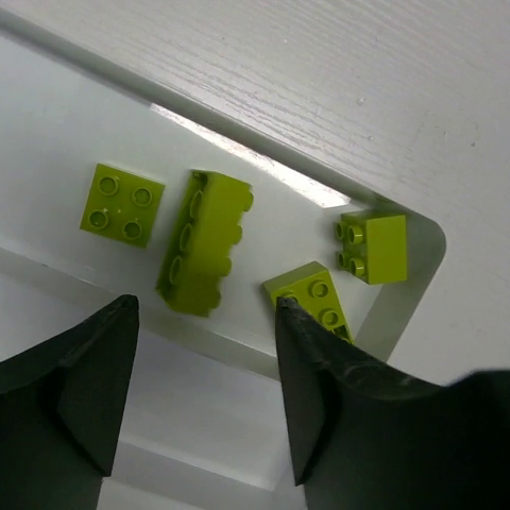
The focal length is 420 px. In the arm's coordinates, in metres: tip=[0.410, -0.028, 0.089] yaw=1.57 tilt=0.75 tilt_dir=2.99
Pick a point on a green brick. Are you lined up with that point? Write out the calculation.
Green brick: pixel (123, 201)
Going straight down, the gripper lands at: (195, 278)
Error right in the picture ≈ -0.033 m
Error up in the picture ≈ 0.036 m
Picture right, in the arm's axes = (cos(yaw), sin(yaw)) = (cos(1.57), sin(1.57)) = (0.001, 1.000)
Picture up, in the arm's axes = (-sin(yaw), cos(yaw)) = (-1.000, 0.001)
Move = error right × picture right + error up × picture up = -0.033 × (0.001, 1.000) + 0.036 × (-1.000, 0.001) = (-0.036, -0.033) m
Goal = tip + move = (0.410, -0.028) + (-0.036, -0.033) = (0.374, -0.061) m
Length of the move = √((-0.036)² + (-0.033)²) = 0.049 m
Lined up (within 0.02 m)? 0.049 ≥ 0.02, so no
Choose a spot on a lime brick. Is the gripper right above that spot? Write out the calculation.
Lime brick: pixel (373, 255)
Going straight down, the gripper lands at: (195, 278)
Error right in the picture ≈ 0.083 m
Error up in the picture ≈ 0.012 m
Picture right, in the arm's axes = (cos(yaw), sin(yaw)) = (cos(1.57), sin(1.57)) = (0.001, 1.000)
Picture up, in the arm's axes = (-sin(yaw), cos(yaw)) = (-1.000, 0.001)
Move = error right × picture right + error up × picture up = 0.083 × (0.001, 1.000) + 0.012 × (-1.000, 0.001) = (-0.012, 0.083) m
Goal = tip + move = (0.410, -0.028) + (-0.012, 0.083) = (0.398, 0.055) m
Length of the move = √((-0.012)² + 0.083²) = 0.084 m
Lined up (within 0.02 m)? 0.084 ≥ 0.02, so no
